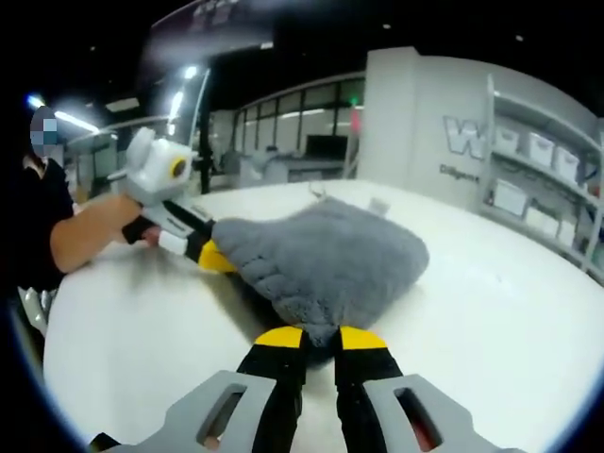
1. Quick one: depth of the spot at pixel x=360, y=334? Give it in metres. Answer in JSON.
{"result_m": 0.095}
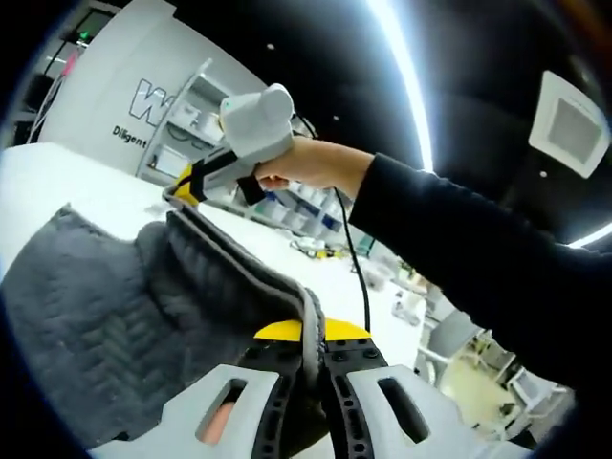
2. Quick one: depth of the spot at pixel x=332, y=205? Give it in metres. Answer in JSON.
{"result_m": 3.976}
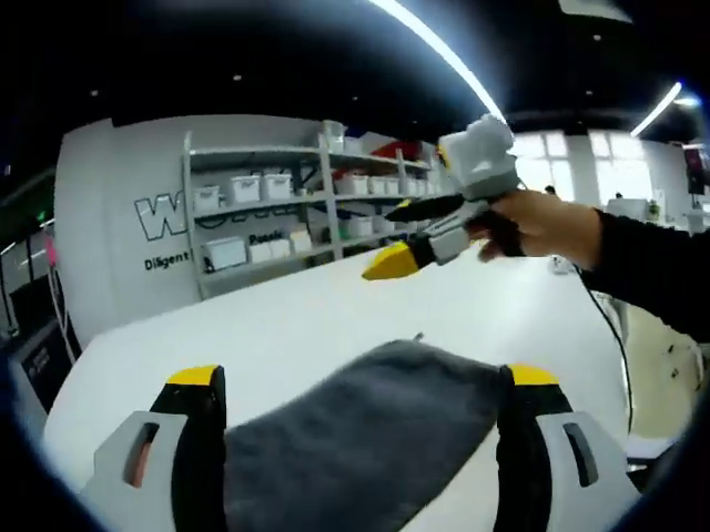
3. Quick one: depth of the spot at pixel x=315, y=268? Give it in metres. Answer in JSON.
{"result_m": 1.188}
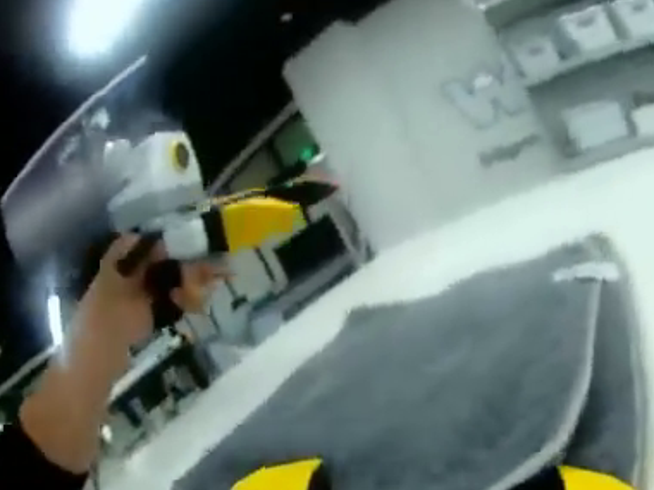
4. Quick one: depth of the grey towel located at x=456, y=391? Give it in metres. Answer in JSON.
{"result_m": 0.183}
